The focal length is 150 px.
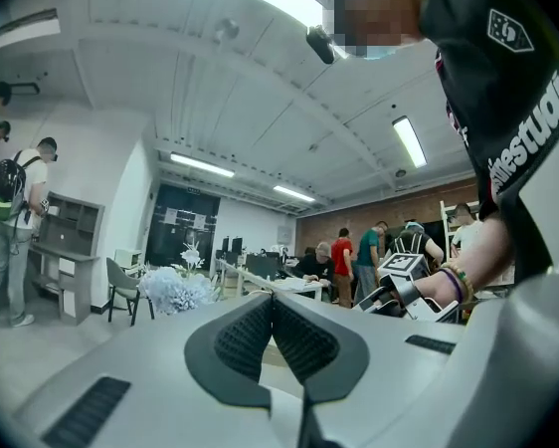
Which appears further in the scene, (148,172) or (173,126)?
(148,172)

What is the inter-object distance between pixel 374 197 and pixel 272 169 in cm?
297.1

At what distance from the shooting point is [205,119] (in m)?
1.970

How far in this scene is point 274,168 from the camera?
3.451 meters

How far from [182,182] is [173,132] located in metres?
1.837

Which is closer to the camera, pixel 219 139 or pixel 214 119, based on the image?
pixel 214 119

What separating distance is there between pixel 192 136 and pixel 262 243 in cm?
373.6

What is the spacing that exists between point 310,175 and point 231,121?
2282mm

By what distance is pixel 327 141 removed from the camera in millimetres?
2432

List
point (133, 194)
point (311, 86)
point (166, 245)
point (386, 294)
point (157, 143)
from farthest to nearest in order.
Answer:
point (166, 245)
point (157, 143)
point (133, 194)
point (311, 86)
point (386, 294)

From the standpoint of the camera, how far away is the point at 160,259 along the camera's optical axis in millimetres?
3598

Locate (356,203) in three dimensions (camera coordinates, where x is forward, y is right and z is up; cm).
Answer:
(432.3, 235.8, 61.4)

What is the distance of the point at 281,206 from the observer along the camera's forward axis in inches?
204.75

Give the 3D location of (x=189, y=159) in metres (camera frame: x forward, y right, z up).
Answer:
(2.307, -1.606, 1.153)

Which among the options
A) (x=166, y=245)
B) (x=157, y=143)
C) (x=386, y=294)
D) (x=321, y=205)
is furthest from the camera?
(x=321, y=205)

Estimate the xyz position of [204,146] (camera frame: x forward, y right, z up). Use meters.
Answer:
(2.642, -1.517, 1.574)

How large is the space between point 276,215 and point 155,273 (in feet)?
17.506

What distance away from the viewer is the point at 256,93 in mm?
1570

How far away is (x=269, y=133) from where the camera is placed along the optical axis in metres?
2.345

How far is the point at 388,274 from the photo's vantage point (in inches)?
9.72

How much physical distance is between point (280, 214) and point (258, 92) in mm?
4277

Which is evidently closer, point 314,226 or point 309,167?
point 309,167

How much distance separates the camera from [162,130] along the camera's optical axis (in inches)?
80.74
